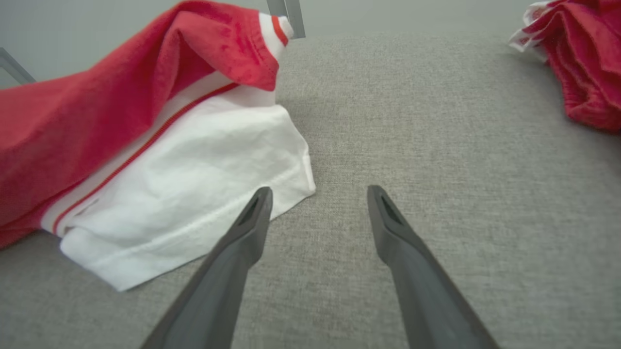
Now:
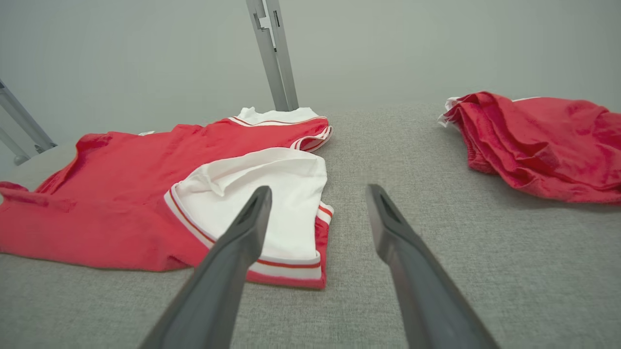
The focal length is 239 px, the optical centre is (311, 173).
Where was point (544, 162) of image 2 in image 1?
out of view
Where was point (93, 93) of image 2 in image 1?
[68, 25]
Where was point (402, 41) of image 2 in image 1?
out of view
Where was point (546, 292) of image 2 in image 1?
out of view
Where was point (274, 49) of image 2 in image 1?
out of view
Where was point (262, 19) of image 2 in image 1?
out of view
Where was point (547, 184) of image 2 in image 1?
out of view
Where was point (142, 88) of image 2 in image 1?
[119, 15]
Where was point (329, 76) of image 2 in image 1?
out of view
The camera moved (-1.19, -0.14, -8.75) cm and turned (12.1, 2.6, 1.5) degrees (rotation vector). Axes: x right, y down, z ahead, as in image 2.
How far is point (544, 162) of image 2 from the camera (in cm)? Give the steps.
Match in image 1: out of view, so can't triangulate
Depth by eye ≈ 17.9 cm
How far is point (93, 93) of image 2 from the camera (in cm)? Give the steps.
Match in image 1: (68, 25)
Lens distortion: too large to triangulate
Depth by eye ≈ 77.4 cm
